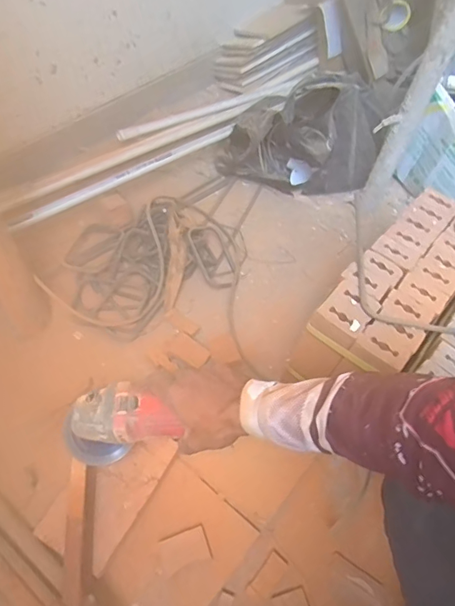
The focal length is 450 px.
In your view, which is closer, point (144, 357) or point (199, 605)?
point (199, 605)

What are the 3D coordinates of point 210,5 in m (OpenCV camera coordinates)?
(-0.042, -0.726, 1.108)

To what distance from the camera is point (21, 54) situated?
31.47 inches

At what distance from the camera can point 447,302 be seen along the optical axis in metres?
0.62

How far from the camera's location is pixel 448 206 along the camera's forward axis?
0.72 m

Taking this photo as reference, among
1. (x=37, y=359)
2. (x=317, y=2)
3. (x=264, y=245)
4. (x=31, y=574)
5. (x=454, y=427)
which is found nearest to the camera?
(x=454, y=427)

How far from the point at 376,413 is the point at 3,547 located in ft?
1.67

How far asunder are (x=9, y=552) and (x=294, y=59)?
129.6 cm

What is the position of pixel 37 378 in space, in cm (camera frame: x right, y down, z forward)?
(-30.2, 12.1, 72.4)

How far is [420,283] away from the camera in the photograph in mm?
632

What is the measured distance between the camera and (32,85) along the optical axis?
849mm

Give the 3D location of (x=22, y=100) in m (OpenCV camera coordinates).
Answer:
(-0.381, -0.377, 0.844)

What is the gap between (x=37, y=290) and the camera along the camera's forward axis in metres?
0.73

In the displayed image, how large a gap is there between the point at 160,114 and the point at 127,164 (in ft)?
0.80

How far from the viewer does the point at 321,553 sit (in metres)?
0.64

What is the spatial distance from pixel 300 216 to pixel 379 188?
0.18 m

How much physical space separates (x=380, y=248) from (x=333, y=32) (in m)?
0.82

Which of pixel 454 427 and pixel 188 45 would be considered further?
pixel 188 45

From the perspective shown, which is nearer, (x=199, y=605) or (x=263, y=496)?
(x=199, y=605)

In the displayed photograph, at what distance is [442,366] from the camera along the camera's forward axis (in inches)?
22.31

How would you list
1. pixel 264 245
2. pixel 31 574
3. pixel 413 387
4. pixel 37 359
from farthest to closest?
1. pixel 264 245
2. pixel 37 359
3. pixel 31 574
4. pixel 413 387

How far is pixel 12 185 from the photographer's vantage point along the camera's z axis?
89.6 cm

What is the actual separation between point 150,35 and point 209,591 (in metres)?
1.04
